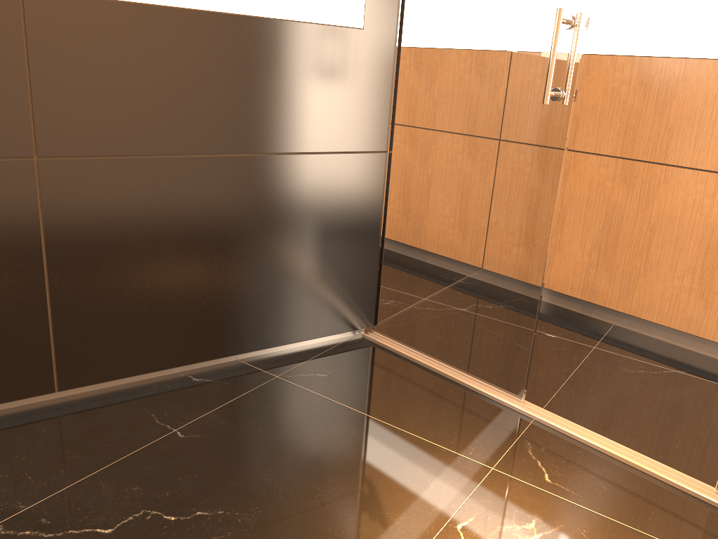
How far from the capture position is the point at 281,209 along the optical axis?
266 cm

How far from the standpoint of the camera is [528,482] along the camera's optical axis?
2.11 metres

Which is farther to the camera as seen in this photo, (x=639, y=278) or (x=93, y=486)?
(x=639, y=278)

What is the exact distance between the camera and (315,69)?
2554 mm

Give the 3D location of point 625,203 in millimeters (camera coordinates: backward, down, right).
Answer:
(-3340, -356, 1433)

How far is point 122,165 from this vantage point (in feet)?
7.34

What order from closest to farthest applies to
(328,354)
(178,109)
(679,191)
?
(178,109) → (328,354) → (679,191)

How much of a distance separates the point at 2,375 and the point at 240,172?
114 centimetres

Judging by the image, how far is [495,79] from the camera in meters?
2.41

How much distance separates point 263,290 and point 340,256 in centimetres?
40

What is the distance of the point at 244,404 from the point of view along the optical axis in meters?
2.46

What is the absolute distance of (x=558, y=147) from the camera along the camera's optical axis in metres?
2.27

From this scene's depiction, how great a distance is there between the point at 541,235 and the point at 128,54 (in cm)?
163

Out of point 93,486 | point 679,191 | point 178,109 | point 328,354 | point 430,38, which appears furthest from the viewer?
point 679,191

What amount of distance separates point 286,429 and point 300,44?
59.2 inches

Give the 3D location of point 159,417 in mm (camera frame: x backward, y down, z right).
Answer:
(-2325, 555, -746)

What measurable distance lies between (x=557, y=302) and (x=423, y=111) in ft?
5.55

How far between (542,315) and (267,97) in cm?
207

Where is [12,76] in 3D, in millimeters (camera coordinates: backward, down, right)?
(-1972, -610, -1097)

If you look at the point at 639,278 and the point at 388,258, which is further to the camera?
the point at 639,278

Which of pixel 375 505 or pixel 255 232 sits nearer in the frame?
pixel 375 505

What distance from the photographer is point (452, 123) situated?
2.59 metres

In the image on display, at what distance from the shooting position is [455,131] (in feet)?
8.48
